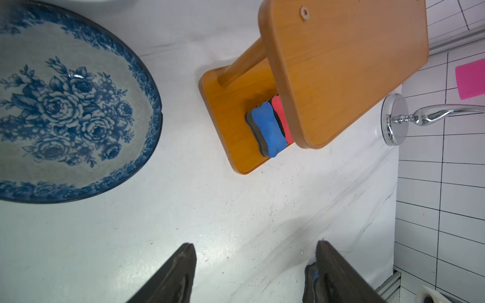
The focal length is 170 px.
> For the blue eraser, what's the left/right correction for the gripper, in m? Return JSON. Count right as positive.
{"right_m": 0.015}
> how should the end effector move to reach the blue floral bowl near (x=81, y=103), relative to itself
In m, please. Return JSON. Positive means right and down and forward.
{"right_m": -0.149, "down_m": -0.056, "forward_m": 0.089}
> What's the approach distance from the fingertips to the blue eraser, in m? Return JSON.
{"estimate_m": 0.158}
